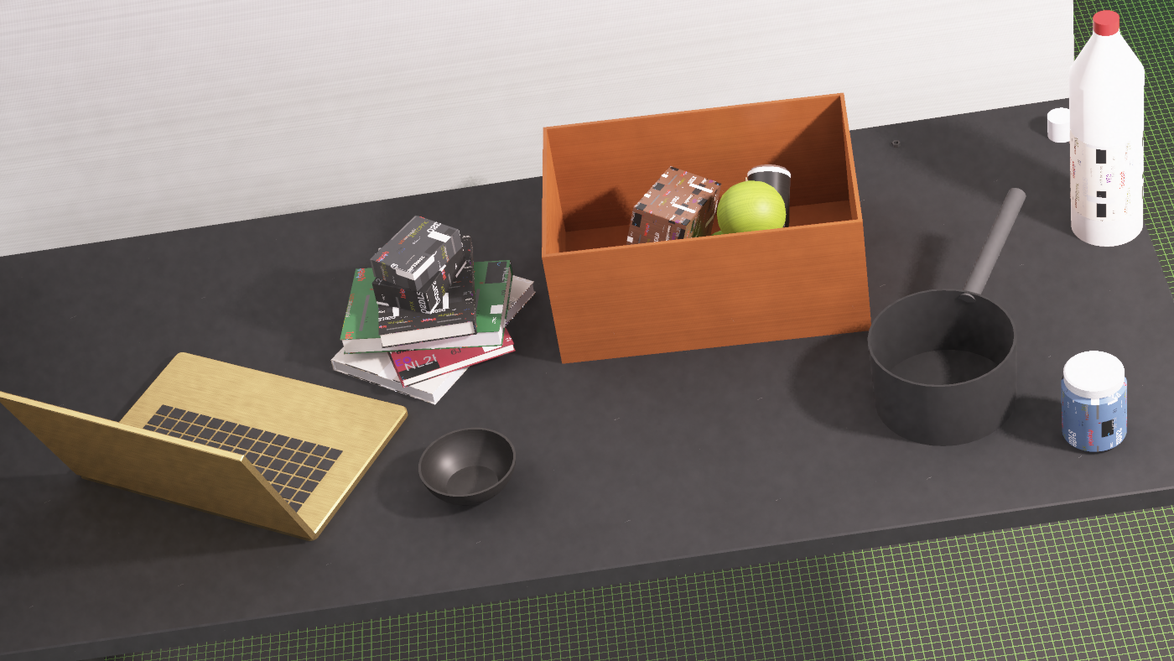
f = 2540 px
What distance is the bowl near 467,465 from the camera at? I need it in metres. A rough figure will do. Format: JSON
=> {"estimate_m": 3.0}
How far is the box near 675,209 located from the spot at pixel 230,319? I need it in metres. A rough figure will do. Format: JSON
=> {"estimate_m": 0.6}
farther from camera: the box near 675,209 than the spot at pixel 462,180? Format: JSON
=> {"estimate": false}
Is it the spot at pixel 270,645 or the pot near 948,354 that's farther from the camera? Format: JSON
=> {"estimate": "spot at pixel 270,645"}
